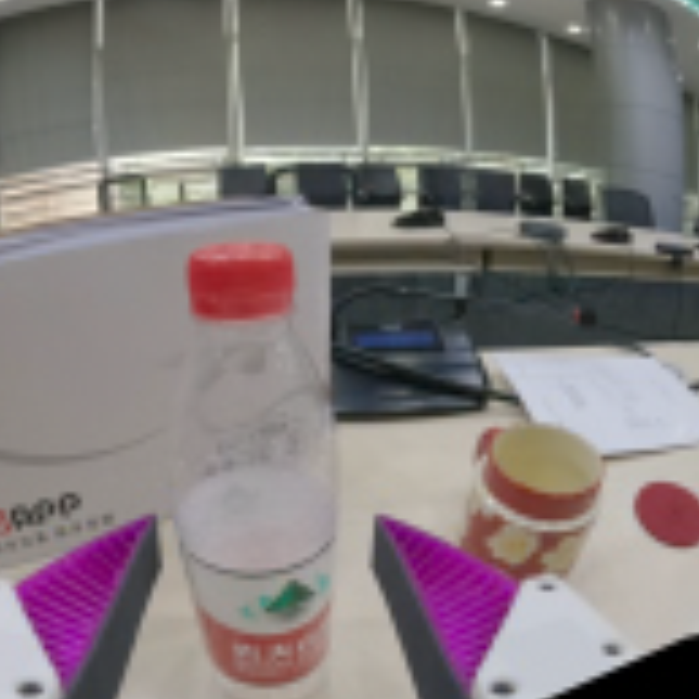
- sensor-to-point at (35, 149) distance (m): 3.8
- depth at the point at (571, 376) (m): 0.5
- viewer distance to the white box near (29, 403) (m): 0.2
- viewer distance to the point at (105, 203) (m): 4.2
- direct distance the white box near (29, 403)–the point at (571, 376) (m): 0.6
